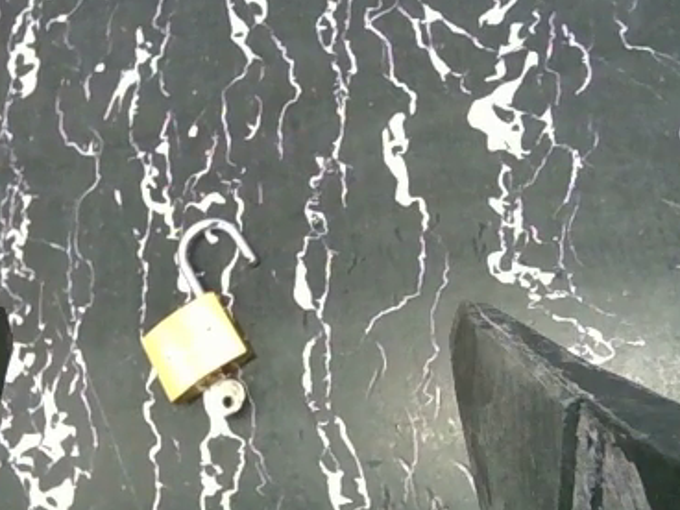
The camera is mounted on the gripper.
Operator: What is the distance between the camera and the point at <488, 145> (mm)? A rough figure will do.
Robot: 411
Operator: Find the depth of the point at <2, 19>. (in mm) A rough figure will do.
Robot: 543
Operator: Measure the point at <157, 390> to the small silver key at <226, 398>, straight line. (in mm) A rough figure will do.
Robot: 43
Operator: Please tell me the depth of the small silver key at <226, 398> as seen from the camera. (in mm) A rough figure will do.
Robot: 405
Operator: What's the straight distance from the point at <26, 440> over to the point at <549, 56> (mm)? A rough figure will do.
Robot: 349
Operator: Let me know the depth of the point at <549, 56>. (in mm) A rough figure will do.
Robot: 416
